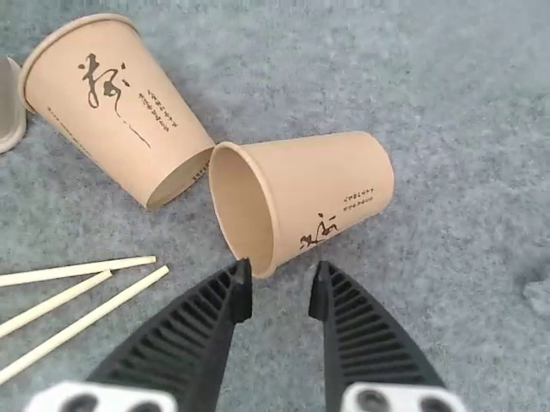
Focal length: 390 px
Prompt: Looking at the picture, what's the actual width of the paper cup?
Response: ~5.7 cm

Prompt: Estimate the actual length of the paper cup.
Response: ~10.2 cm

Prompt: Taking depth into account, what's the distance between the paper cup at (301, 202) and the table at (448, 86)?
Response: ~20.9 cm

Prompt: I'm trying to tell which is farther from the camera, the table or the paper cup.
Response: the table

